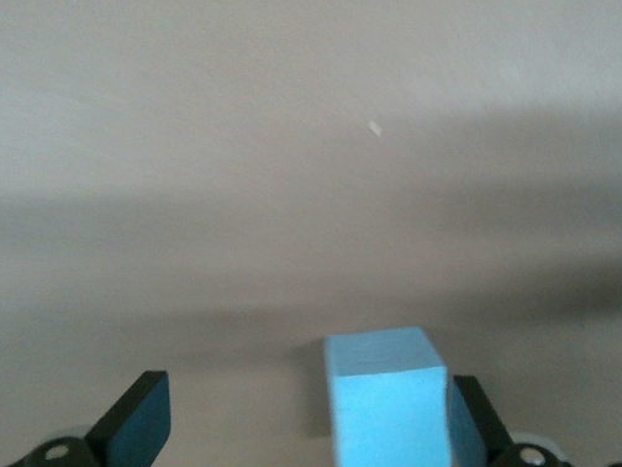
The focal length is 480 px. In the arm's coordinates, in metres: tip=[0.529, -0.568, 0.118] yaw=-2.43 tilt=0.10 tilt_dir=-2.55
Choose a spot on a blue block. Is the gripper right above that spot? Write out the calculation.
Blue block: pixel (386, 405)
Where the gripper would land: (303, 306)
Offset right in the image: about 0.038 m
Offset up in the image: about -0.034 m
Image right, in the arm's axes = (cos(yaw), sin(yaw)) = (cos(-2.43), sin(-2.43)) = (-0.757, -0.653)
Image up, in the arm's axes = (-sin(yaw), cos(yaw)) = (0.653, -0.757)
Move = offset right * image right + offset up * image up = 0.038 * (-0.757, -0.653) + (-0.034) * (0.653, -0.757) = (-0.051, 0.001) m
New position = tip + move = (0.529, -0.568) + (-0.051, 0.001) = (0.478, -0.567) m
Distance to move = sqrt((-0.051)^2 + 0.001^2) = 0.051 m
Lined up (within 0.02 m)? 0.051 >= 0.02, so no
